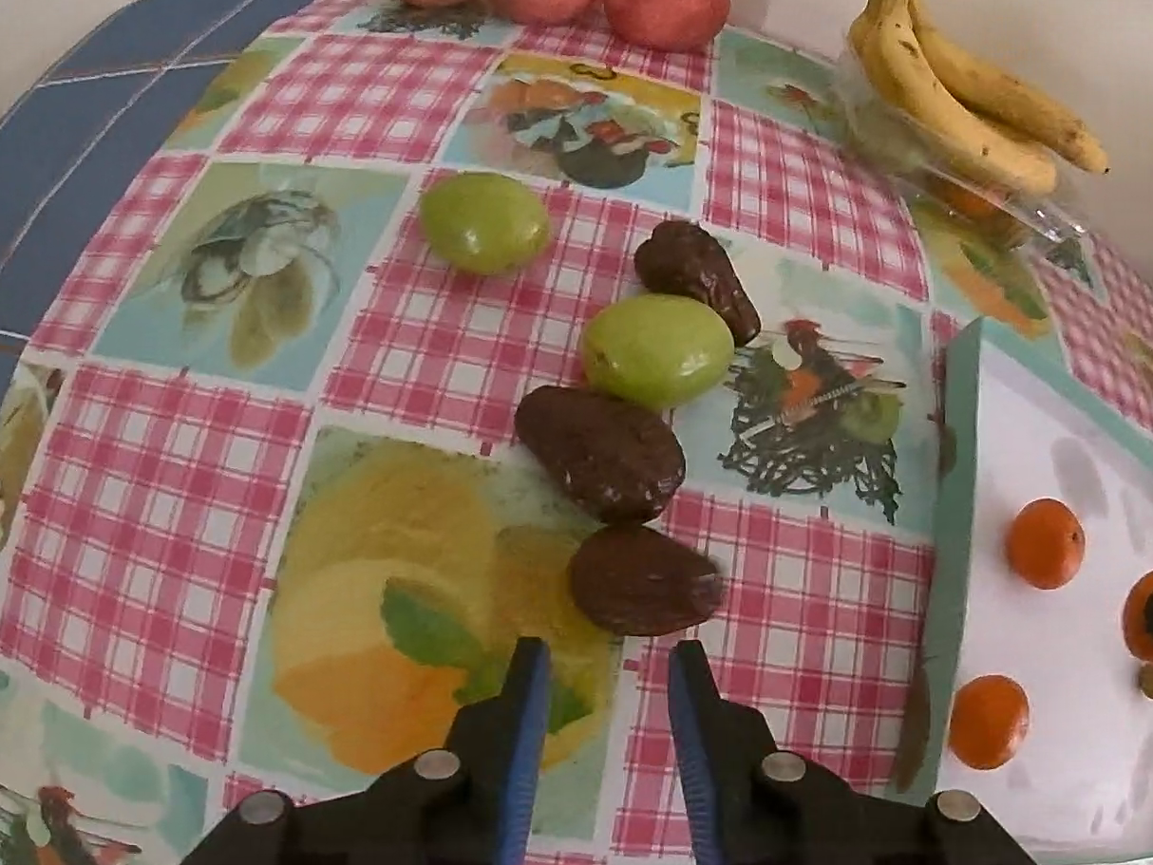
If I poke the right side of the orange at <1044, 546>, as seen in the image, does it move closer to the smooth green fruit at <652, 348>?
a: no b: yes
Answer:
b
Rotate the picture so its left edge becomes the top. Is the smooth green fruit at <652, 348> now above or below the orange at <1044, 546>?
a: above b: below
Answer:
a
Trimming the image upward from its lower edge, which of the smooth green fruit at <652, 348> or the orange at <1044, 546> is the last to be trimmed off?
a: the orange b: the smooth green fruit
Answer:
b
